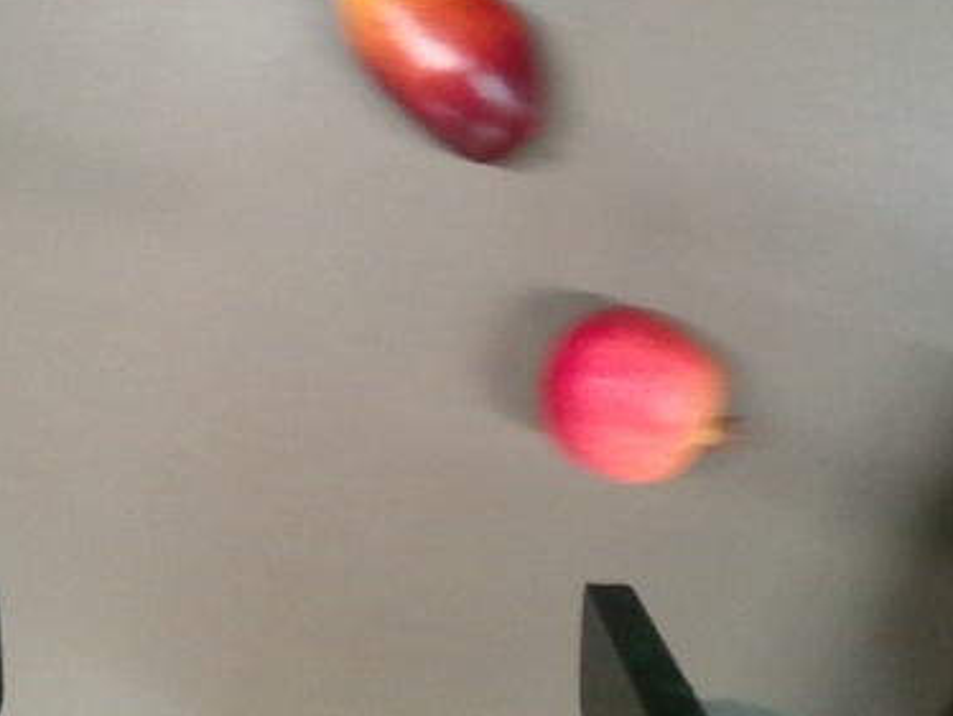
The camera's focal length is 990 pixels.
Input: Along the gripper's axis, how far is the round fruit at (630, 393) ahead of the jaws?
Output: 26.0 centimetres
Input: is the round fruit at (630, 393) more right than the gripper fingers
Output: yep
